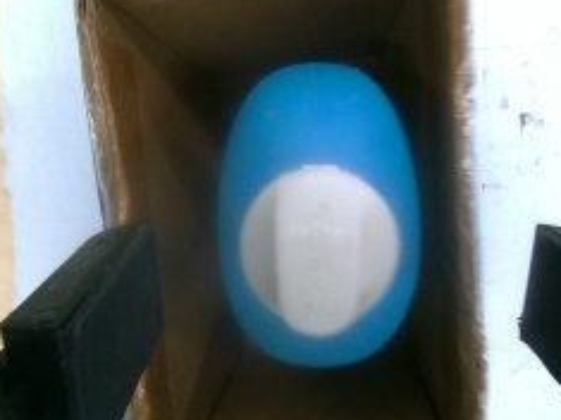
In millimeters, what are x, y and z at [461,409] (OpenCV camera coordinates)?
(50, 55, 141)

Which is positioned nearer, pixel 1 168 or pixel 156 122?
pixel 156 122

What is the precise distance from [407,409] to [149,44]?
154mm

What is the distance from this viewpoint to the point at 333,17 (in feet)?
0.603

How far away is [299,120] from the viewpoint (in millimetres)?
134

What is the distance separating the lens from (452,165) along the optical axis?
0.136m

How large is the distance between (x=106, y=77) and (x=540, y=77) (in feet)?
0.794

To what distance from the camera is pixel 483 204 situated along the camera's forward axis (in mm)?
289

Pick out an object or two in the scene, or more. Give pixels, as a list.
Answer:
- blue bottle (318, 211)

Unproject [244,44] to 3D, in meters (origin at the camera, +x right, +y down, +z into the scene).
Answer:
(-0.014, -0.065, 0.204)

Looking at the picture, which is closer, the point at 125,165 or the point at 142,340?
the point at 142,340

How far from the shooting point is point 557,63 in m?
0.283

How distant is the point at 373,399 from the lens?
0.188 meters

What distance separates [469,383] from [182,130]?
0.450 ft

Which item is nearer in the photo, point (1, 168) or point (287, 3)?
point (287, 3)

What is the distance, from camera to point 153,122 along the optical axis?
0.578 feet

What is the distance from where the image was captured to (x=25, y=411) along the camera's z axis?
0.066 meters

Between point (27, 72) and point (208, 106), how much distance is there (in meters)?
0.129
